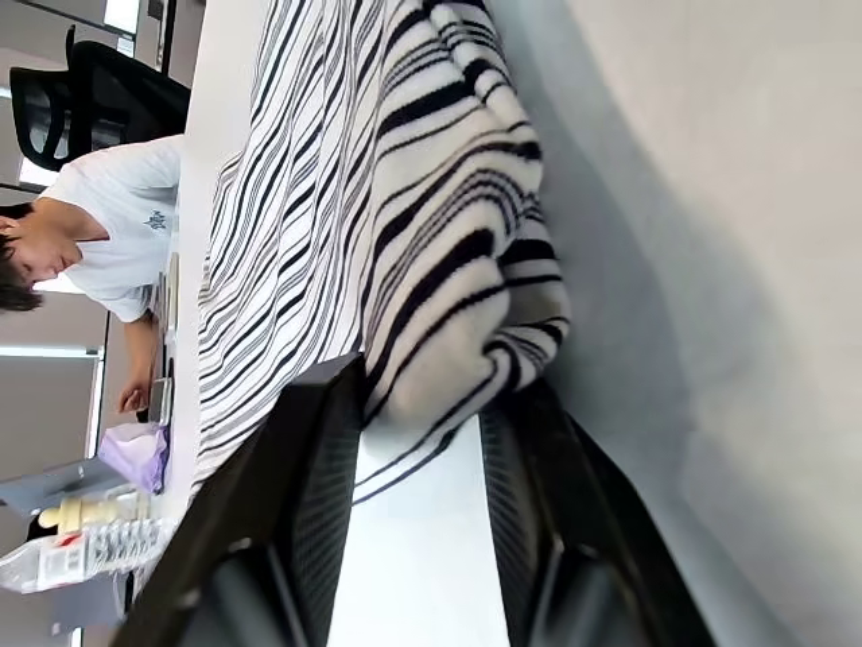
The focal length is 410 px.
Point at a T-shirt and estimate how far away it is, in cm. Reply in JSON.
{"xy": [124, 185], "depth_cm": 93.6}
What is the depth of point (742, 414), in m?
0.07
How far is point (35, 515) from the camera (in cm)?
83.0
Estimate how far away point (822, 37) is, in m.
0.07
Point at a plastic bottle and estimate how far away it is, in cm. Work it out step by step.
Location: (121, 546)
Edge pixels: (82, 529), (92, 576)
Size in pixels = sqrt((92 - 82)**2 + (576 - 529)**2) = 48 px
Actual size ~ 6.9 cm
Distance from the camera = focal length * actual size / size in pixels = 410 * 6.9 / 48 = 58.9 cm
